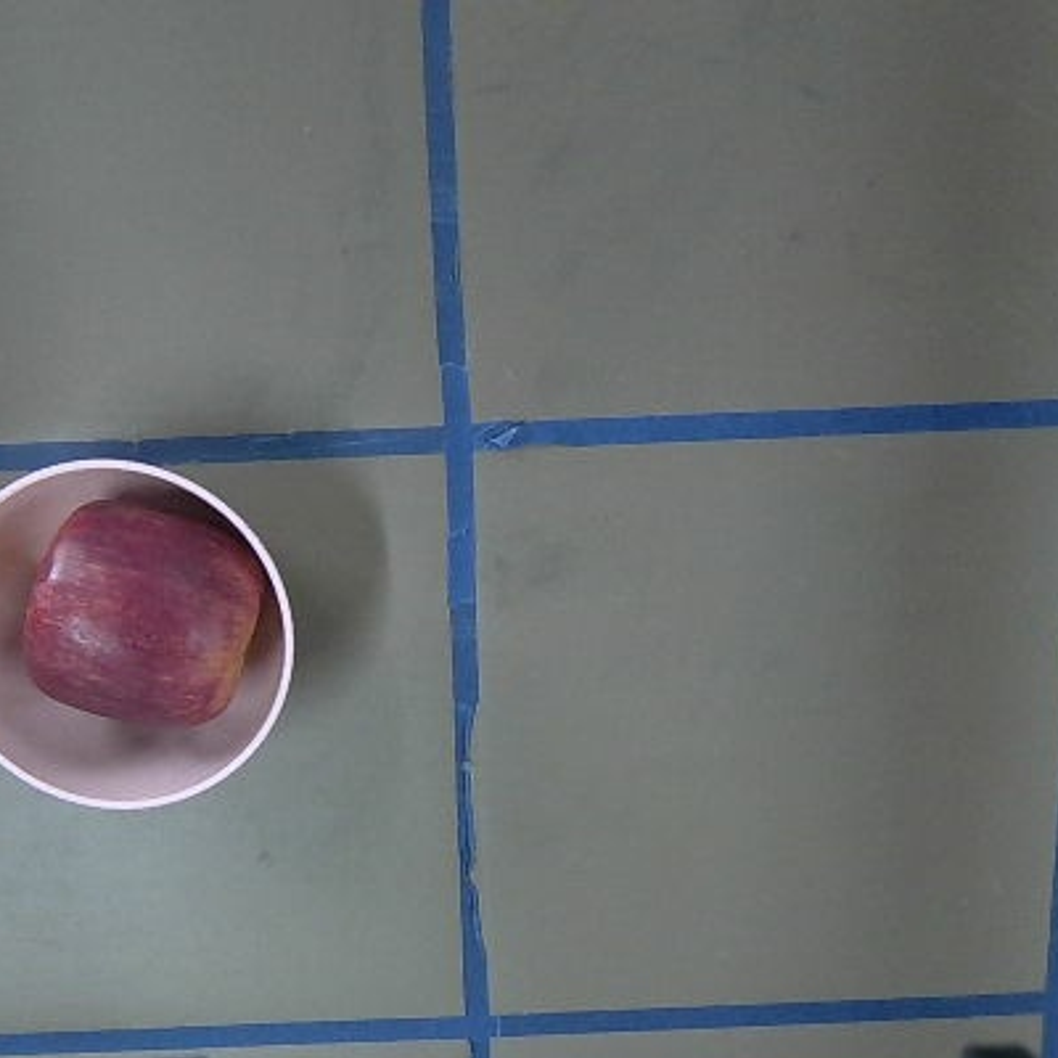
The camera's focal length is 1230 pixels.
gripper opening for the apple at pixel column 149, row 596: 0.070 m
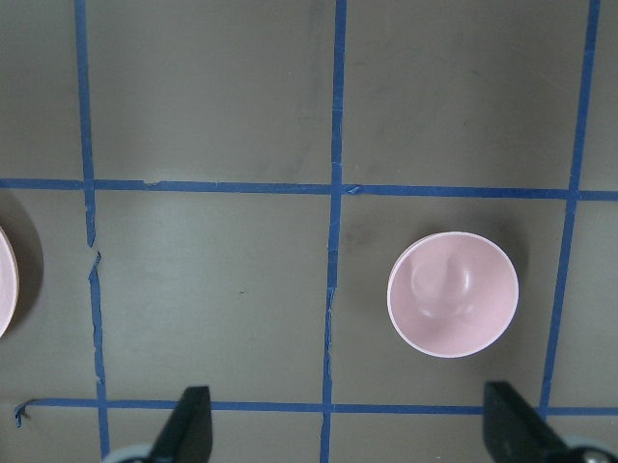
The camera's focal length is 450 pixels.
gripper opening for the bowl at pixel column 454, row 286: 0.117 m
